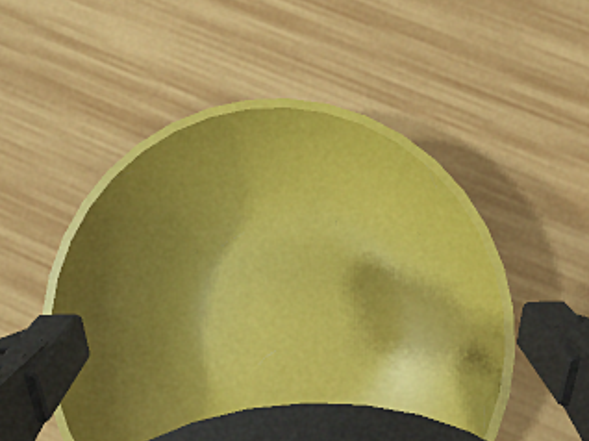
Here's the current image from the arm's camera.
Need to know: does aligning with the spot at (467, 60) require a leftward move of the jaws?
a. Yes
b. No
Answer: b.
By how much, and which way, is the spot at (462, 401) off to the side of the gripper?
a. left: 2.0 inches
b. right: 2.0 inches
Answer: b.
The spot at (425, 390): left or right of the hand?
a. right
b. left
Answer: a.
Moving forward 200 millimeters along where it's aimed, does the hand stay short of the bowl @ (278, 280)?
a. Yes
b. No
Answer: b.
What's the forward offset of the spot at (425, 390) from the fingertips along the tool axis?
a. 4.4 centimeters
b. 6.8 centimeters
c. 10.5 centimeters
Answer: a.
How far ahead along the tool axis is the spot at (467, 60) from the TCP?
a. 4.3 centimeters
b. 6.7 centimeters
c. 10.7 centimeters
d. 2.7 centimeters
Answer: c.
